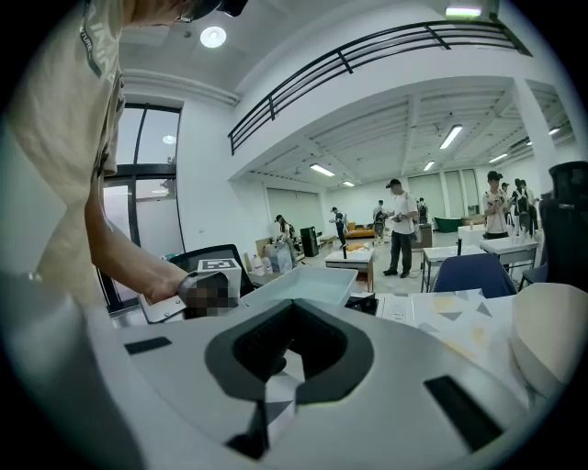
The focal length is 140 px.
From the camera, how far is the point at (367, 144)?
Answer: roughly 8.7 ft
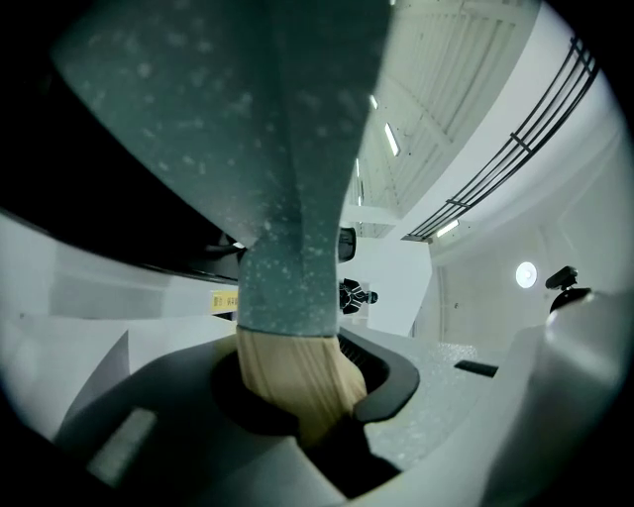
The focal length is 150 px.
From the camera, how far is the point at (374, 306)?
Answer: roughly 10.0 ft
